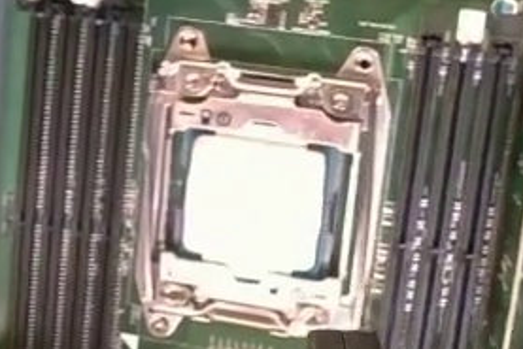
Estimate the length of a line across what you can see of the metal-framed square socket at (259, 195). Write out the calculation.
Real span ≈ 8.2 cm
Opposite edges: (246, 327), (273, 72)
Span in the image = √((273 − 246)² + (327 − 72)²) = 256 px
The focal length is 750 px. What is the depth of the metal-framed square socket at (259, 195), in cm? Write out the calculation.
Distance = focal length × real span ÷ span in the image = 750 × 8.2 ÷ 256 = 24.0 cm
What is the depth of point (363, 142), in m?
0.227
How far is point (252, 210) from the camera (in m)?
0.231
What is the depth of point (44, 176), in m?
0.248
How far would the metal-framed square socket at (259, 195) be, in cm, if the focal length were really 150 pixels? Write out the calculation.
Distance = focal length × real span ÷ span in the image = 150 × 8.2 ÷ 256 = 4.8 cm
